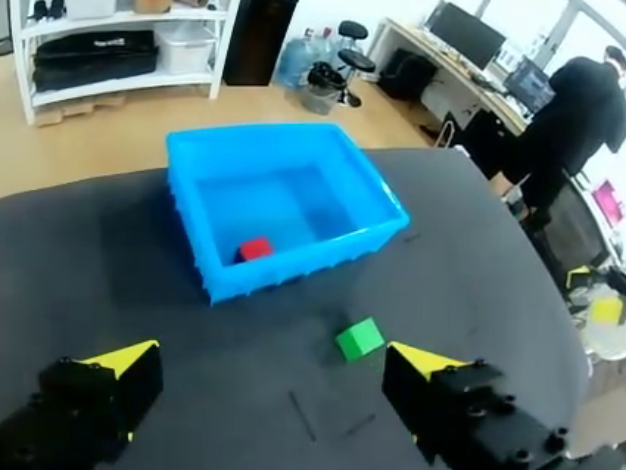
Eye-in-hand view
Operator: Is it the case that pixel [398, 174] lies farther from the camera than the red cube at [254, 249]? Answer yes or no.
Robot: yes
Operator: For this image, determine the depth of pixel [209, 333]. Roughly is fine.
Robot: It's about 253 millimetres away.
Operator: Give me the direct distance from the red cube at [254, 249] to pixel [64, 36]. Roughly is fine.
Robot: approx 1820 millimetres
Operator: Can you estimate how far pixel [398, 174] is from pixel [209, 333]? Roughly is fine.
Robot: ~408 millimetres
Operator: depth from camera for pixel [370, 433]
Roughly is fine.
Robot: The depth is 251 millimetres.
Operator: How far from the camera would you say pixel [64, 36] is? Roughly is fine.
Robot: 1001 millimetres.
